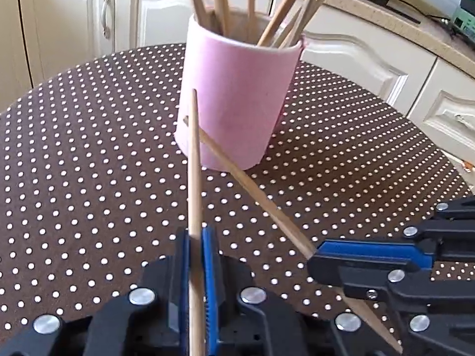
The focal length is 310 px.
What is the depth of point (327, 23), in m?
0.57
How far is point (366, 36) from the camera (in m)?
0.55
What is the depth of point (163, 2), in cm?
68.4
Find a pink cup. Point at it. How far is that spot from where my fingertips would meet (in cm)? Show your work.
Where the fingertips would meet: at (191, 237), depth ≈ 13.1 cm
Pink cup: at (240, 82), depth ≈ 18.7 cm
Forward = object depth - fingertip depth = 18.7 - 13.1 = 5.6 cm
Right of the fingertips ≈ 3.1 cm
Down from the fingertips ≈ -8.2 cm
Straight-line distance = √(forward² + right² + down²) = √(5.6² + 3.1² + (-8.2)²) = 10.4 cm
